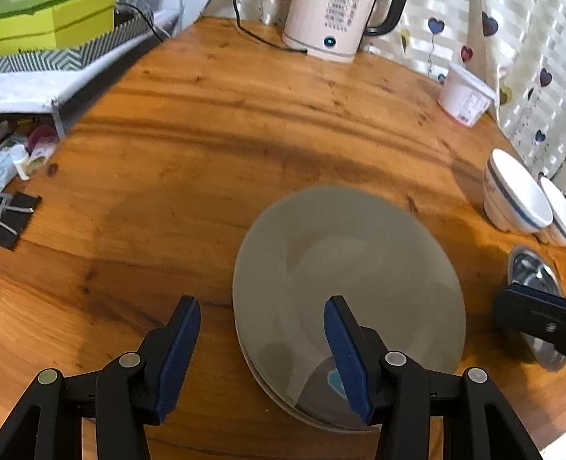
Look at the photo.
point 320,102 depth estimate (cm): 33.4
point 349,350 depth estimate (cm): 8.7
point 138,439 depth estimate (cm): 4.5
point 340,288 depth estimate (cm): 16.3
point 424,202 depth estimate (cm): 26.8
